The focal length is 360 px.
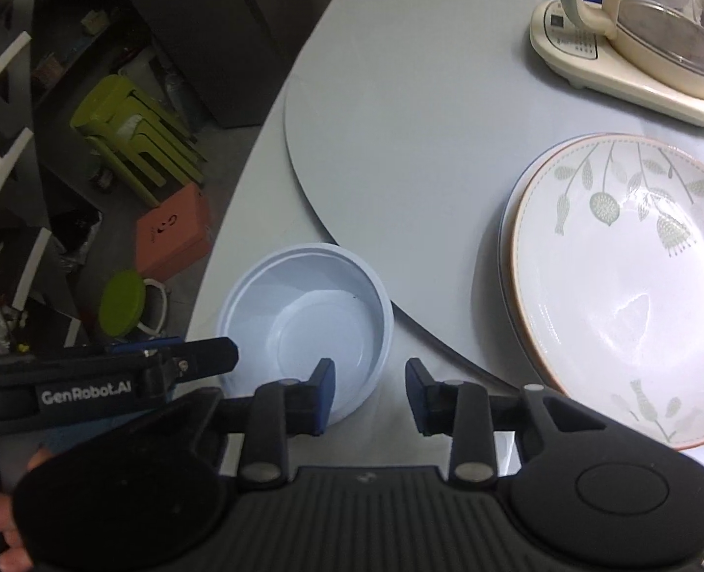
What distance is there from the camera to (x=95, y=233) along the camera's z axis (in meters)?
1.52

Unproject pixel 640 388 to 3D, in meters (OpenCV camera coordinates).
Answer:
(0.149, 0.055, 0.139)

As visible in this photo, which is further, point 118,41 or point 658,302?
point 118,41

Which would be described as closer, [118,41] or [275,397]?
[275,397]

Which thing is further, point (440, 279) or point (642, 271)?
point (440, 279)

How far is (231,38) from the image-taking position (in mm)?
1064

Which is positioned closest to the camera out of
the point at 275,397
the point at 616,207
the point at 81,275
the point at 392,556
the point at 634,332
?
the point at 392,556

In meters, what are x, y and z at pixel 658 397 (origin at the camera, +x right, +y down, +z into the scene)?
(0.158, 0.059, 0.132)

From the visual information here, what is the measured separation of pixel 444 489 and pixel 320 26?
1.835ft

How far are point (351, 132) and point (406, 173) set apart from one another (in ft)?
0.25

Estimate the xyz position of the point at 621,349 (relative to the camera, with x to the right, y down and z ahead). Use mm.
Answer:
(143, 35, 153)

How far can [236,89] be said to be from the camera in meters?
1.33

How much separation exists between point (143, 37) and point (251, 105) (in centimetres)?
96.6

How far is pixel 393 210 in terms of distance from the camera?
0.857ft

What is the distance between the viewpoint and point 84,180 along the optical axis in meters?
1.52

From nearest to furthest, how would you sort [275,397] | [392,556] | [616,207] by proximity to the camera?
[392,556]
[275,397]
[616,207]

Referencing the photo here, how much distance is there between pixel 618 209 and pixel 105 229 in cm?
196.2

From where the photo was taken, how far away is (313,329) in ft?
0.86

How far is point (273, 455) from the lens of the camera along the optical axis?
0.206 feet

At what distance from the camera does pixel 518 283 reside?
15.8cm

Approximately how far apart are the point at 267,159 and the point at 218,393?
12.38 inches

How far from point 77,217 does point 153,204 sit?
52.9 cm

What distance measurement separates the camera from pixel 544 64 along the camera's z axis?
0.28 m
